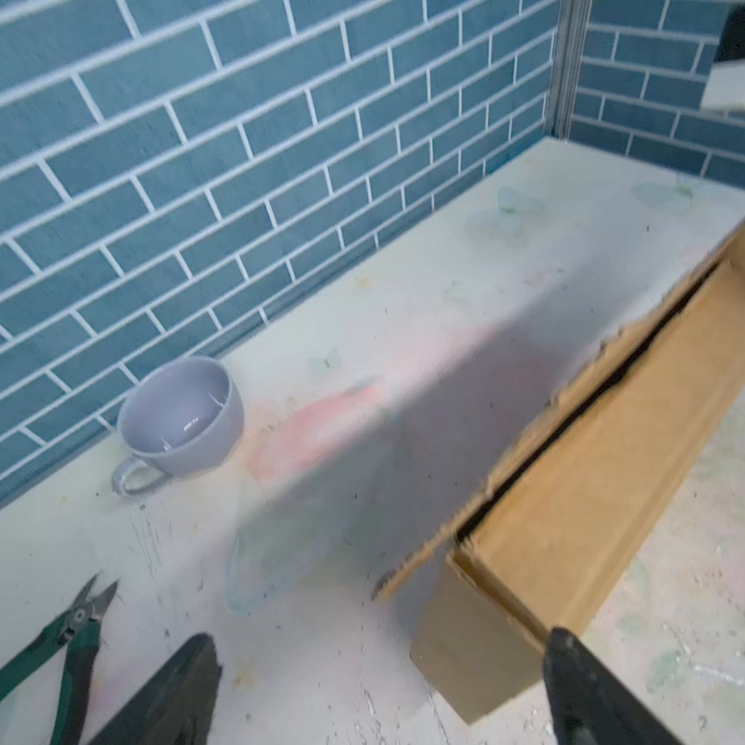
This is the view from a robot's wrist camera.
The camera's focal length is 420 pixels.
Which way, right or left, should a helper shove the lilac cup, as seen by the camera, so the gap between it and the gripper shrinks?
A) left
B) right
B) right

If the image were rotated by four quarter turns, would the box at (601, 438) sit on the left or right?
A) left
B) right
B) right

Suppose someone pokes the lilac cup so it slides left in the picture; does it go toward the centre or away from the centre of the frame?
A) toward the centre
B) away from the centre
B) away from the centre

